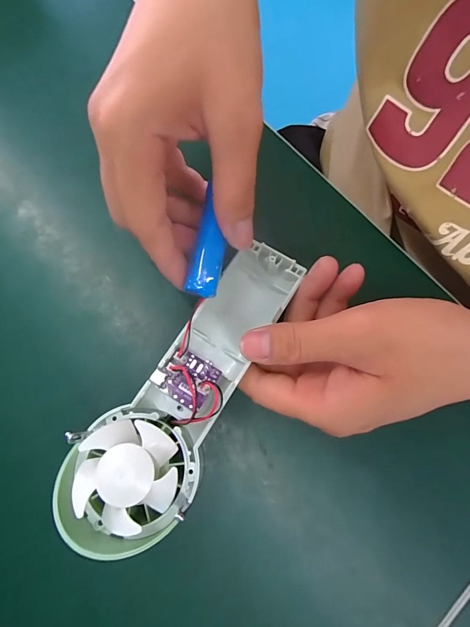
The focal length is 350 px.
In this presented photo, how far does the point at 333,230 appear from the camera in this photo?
0.874 ft

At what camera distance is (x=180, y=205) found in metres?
0.21

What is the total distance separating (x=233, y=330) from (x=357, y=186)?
0.550ft

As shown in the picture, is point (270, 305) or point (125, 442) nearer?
point (125, 442)

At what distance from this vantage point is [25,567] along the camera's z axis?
0.36 meters

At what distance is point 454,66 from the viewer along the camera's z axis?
0.598ft

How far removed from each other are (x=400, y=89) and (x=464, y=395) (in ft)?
0.54

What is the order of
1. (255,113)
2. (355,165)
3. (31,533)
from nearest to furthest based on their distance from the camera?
(255,113) → (355,165) → (31,533)

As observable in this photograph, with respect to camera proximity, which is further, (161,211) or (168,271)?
(168,271)

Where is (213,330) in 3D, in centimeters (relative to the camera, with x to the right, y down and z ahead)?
(-1.3, 1.0, 20.6)

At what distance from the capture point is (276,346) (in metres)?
0.17

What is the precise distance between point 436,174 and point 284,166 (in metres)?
0.10

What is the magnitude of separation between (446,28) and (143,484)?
25.9 cm

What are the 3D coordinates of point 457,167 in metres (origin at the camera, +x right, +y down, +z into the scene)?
(0.134, -0.088, 0.212)

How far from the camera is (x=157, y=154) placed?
0.490 ft

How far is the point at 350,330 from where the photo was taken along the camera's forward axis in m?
0.16

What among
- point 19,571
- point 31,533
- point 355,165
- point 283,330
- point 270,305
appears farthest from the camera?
point 31,533

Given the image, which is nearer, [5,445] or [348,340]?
[348,340]

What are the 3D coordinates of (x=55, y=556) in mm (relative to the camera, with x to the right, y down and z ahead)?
(-193, 261, 377)

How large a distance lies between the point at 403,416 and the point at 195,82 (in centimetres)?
17.1

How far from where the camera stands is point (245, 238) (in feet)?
0.61

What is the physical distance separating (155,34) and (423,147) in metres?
0.16

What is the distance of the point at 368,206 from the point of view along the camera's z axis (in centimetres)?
27.1
